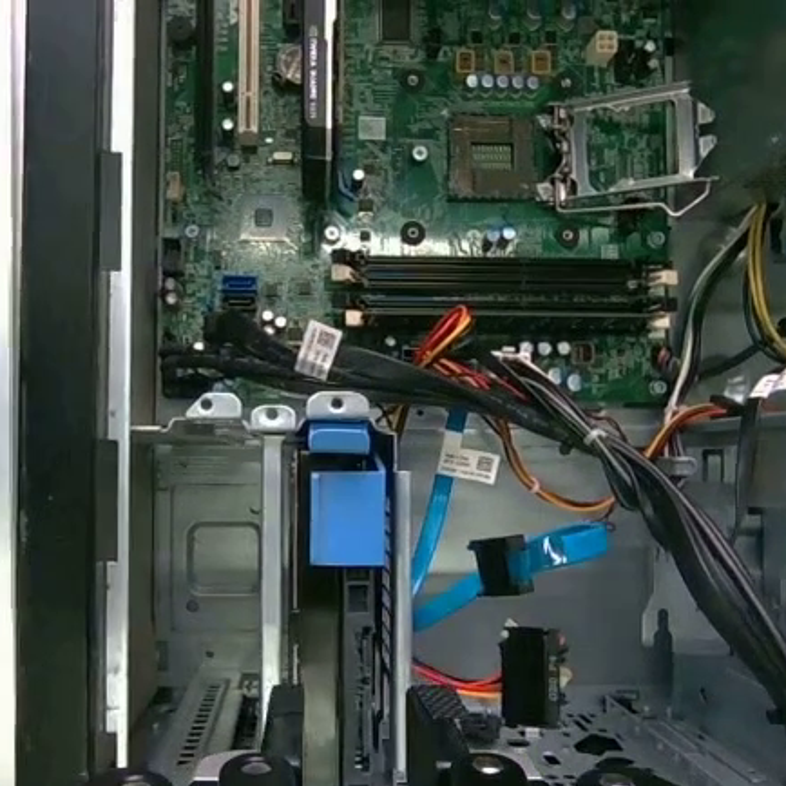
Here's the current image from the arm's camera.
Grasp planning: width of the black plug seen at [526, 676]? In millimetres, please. 17 mm.
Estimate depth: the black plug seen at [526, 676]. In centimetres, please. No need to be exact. 18 cm.
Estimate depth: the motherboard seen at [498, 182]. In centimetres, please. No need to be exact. 34 cm.
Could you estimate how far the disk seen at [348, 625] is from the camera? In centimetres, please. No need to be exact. 20 cm.
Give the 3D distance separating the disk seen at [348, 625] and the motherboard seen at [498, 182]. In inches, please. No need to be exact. 9 in.
